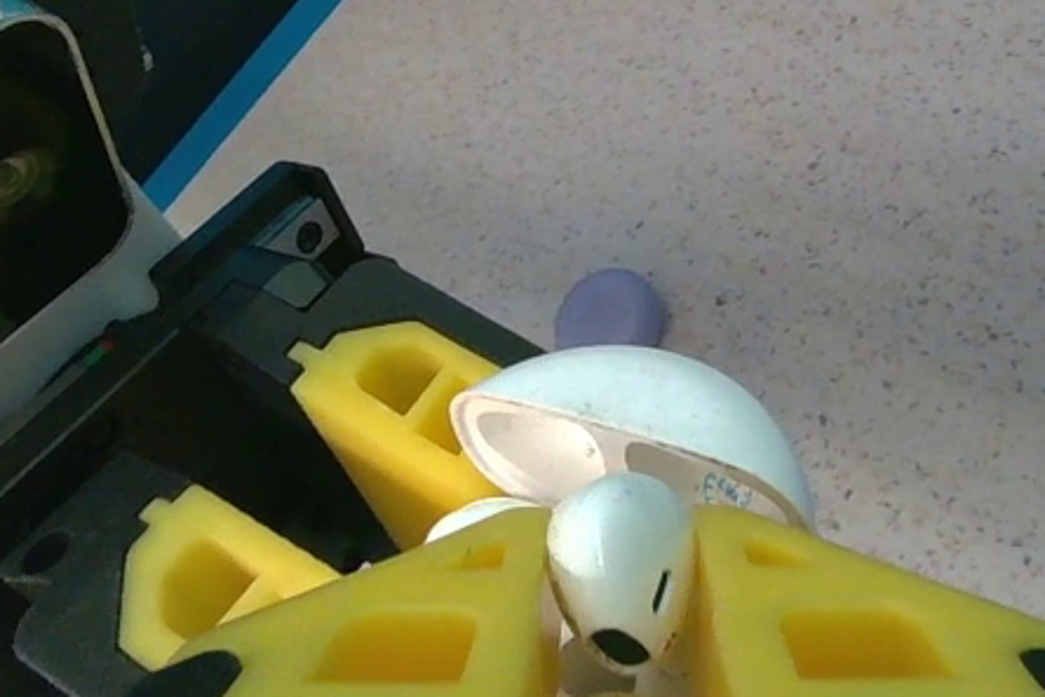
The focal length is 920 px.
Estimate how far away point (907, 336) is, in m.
0.340
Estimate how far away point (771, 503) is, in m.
0.096
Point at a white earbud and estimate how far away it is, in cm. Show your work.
Location: (623, 533)
Opposite edges: (621, 475), (621, 672)
Apparent size = 672 - 475 = 197 px
Real size: about 1.7 cm
Depth = focal length * real size / apparent size = 920 * 1.7 / 197 = 7.9 cm
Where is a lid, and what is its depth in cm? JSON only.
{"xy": [562, 418], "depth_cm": 10.5}
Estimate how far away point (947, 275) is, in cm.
34.5
